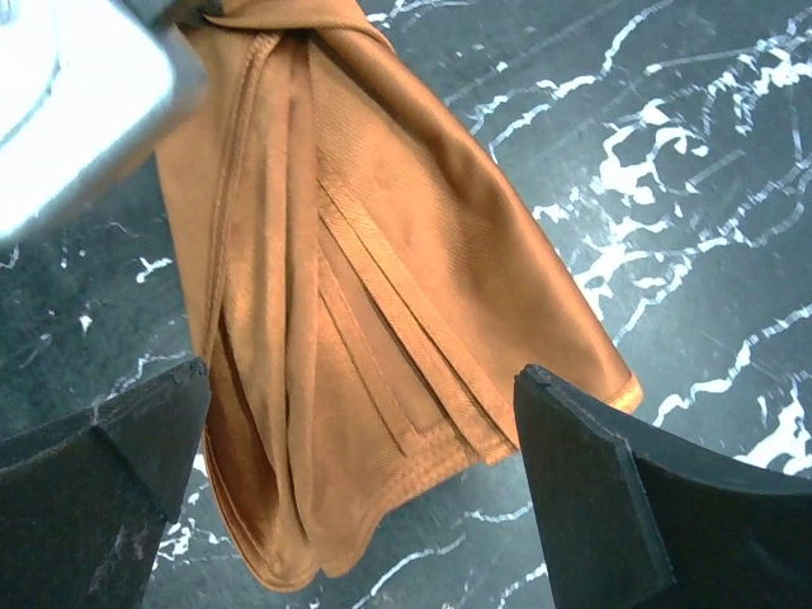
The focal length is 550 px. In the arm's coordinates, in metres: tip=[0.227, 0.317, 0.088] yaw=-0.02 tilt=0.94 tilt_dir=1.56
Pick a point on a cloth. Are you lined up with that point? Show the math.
Cloth: pixel (382, 292)
Where the gripper would land if it went straight down: (364, 366)
Gap right in the image ≈ 0.007 m
Gap up in the image ≈ 0.029 m
Image right, in the arm's axes = (cos(yaw), sin(yaw)) = (cos(-0.02), sin(-0.02)) = (1.000, -0.020)
Image up, in the arm's axes = (-sin(yaw), cos(yaw)) = (0.020, 1.000)
Move = gap right · image right + gap up · image up = 0.007 · (1.000, -0.020) + 0.029 · (0.020, 1.000) = (0.008, 0.029) m
Goal = tip + move = (0.227, 0.317) + (0.008, 0.029) = (0.235, 0.346) m
Length of the move = √(0.008² + 0.029²) = 0.030 m
Lined up (within 0.02 m)? 0.030 ≥ 0.02, so no
